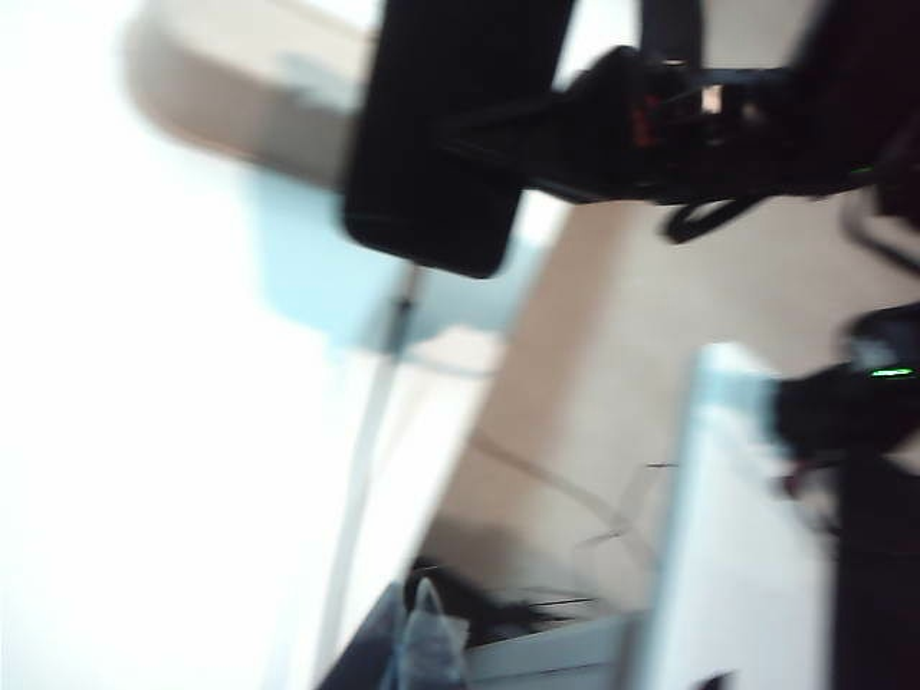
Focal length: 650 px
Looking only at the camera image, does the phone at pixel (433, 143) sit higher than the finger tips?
Yes.
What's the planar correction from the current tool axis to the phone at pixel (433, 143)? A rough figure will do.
Left: 1 cm and up: 2 cm.
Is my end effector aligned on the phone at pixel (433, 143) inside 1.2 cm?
no
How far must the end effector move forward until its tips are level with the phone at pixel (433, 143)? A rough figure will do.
About 22 cm.
